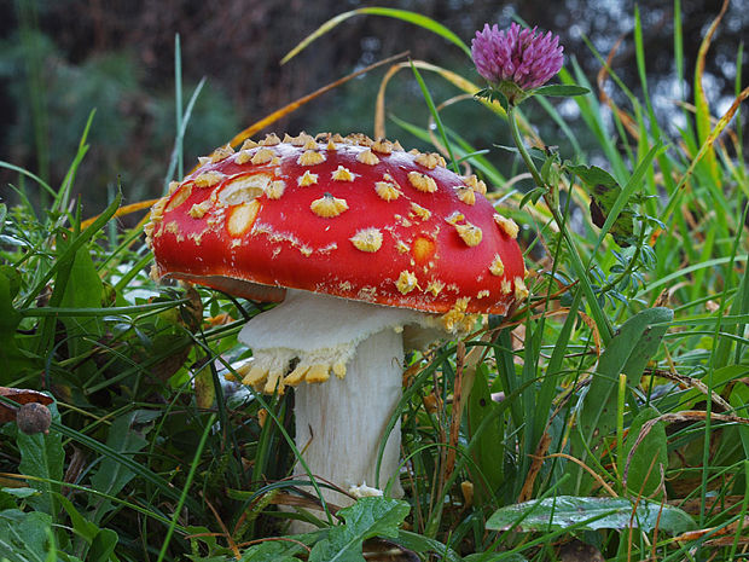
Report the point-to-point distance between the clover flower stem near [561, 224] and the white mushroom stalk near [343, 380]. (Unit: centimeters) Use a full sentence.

The segment joining the clover flower stem near [561, 224] and the white mushroom stalk near [343, 380] has a length of 8.2 centimeters.

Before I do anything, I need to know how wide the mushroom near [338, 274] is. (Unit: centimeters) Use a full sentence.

Edge to edge, the mushroom near [338, 274] spans 10.8 centimeters.

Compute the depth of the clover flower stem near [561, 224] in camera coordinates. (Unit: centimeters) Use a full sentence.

The clover flower stem near [561, 224] sits 29.7 centimeters from the camera.

